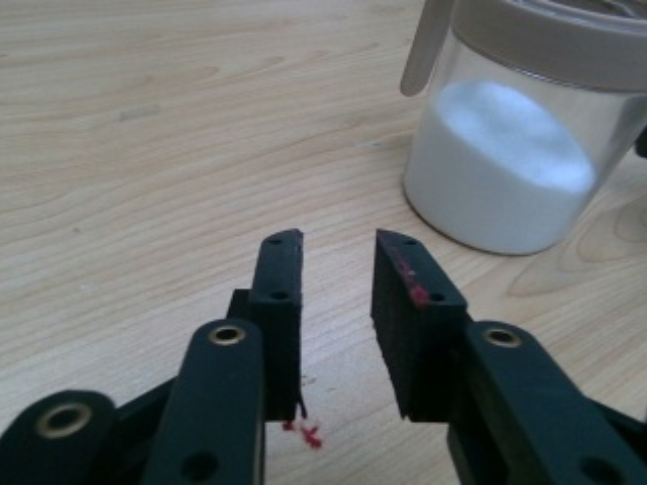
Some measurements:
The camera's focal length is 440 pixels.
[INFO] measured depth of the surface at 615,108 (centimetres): 15.7
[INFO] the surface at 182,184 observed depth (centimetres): 19.7
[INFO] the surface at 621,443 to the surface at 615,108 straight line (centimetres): 14.5
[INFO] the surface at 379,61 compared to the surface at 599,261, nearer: surface at 599,261
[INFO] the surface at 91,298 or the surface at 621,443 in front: surface at 621,443
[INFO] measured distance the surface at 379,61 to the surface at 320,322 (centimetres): 23.3
